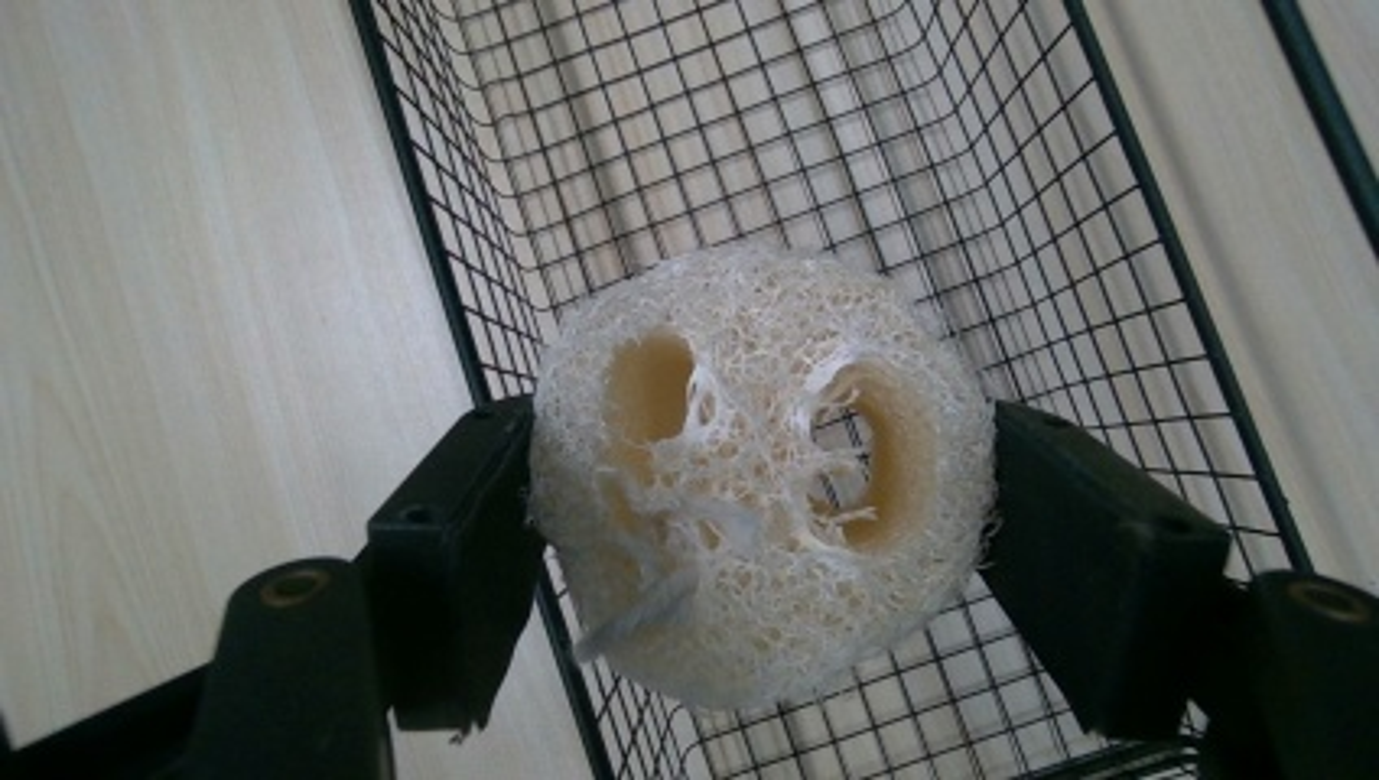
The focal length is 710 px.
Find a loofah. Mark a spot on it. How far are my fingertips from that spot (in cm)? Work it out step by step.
Where the fingertips would meet: at (744, 430), depth ≈ 11.2 cm
Loofah: at (743, 583), depth ≈ 8.0 cm
Ahead = object depth − fingertip depth = 8.0 − 11.2 = -3.2 cm
Right of the fingertips ≈ -0.3 cm
Down from the fingertips ≈ 1.5 cm
Total distance = √(ahead² + right² + down²) = √((-3.2)² + (-0.3)² + 1.5²) = 3.5 cm
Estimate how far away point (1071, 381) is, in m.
0.216
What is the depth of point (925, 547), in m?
0.083
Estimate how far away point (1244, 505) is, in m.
0.209
